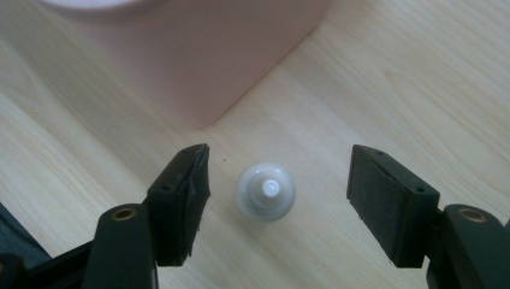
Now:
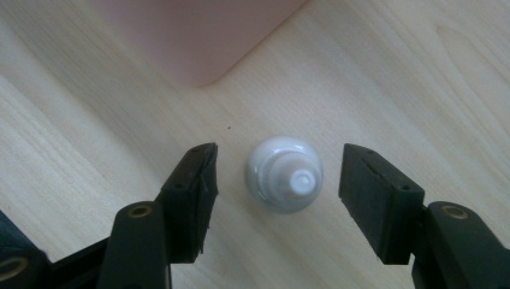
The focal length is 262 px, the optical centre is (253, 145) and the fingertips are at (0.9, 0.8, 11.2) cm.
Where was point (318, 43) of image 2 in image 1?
[293, 90]
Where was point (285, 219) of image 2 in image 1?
[274, 235]
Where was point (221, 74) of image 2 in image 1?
[217, 117]
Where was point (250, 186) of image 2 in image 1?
[241, 204]
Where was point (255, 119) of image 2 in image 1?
[245, 152]
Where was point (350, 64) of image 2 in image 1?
[319, 104]
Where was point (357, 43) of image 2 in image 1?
[324, 88]
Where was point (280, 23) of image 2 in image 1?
[262, 76]
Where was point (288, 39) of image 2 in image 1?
[268, 87]
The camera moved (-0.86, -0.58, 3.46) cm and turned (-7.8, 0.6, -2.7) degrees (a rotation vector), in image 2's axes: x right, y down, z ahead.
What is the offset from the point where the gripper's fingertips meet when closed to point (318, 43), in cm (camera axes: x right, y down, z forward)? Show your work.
In image 1: (293, 90)
Lens distortion: small
With the camera's turn undone = (293, 90) rotated by (7.8, -0.6, 2.7) degrees = (295, 54)
Shift in x = 295 - 318 = -23 px
Pixels from centre = 295 - 253 = 42 px
Depth = (focal length * move right - pixels from centre * move ahead) / shift = (262 * (-0.86) - 42 * 3.46) / (-23) = (-225.32 - 145.32) / (-23) = -370.64 / (-23) = 16.1 cm
Right of the camera = (x - centre x) * depth / focal length = (318 - 253) * 16.1 / 262 = 4.0 cm
Down from the camera = (y - centre y) * depth / focal length = (43 - 145) * 16.1 / 262 = -6.3 cm
From the fingertips = (right, down, depth) - fingertips = (4.0, -6.3, 16.1) - (0.9, 0.8, 11.2) = (3.1, -7.1, 4.9) cm
Would closing now pinch that exact spot? no
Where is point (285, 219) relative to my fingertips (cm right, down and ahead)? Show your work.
In image 1: (274, 235)
Lens distortion: small
With the camera's turn undone = (274, 235) rotated by (7.8, -0.6, 2.7) degrees = (267, 197)
Shift in y = 197 - 219 = -22 px
Pixels from centre = 197 - 145 = 52 px
Depth = (focal length * move down - pixels from centre * move ahead) / shift = (262 * (-0.58) - 52 * 3.46) / (-22) = (-151.96 - 179.92) / (-22) = -331.88 / (-22) = 15.1 cm
Right of the camera = (x - centre x) * depth / focal length = (285 - 253) * 15.1 / 262 = 1.8 cm
Down from the camera = (y - centre y) * depth / focal length = (219 - 145) * 15.1 / 262 = 4.3 cm
From the fingertips = (right, down, depth) - fingertips = (1.8, 4.3, 15.1) - (0.9, 0.8, 11.2) = (0.9, 3.5, 3.9) cm
Would closing now pinch that exact spot? no
